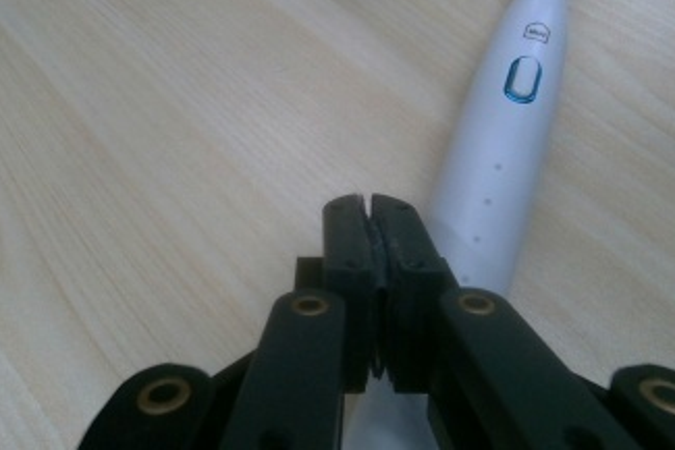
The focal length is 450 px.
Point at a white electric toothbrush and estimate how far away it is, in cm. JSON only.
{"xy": [478, 210], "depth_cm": 10.0}
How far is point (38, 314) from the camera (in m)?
0.13
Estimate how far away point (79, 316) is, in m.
0.13
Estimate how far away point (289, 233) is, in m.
0.14
